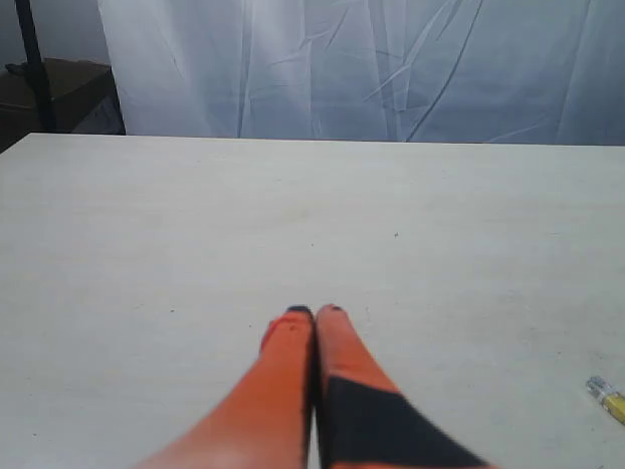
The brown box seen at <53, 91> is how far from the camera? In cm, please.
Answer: 84.2
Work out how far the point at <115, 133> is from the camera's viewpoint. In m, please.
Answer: 0.979
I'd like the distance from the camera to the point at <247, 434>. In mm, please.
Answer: 68
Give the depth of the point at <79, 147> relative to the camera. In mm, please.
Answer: 665
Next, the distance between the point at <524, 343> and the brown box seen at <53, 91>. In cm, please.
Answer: 82.5
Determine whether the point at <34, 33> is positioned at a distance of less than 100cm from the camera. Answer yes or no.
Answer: yes
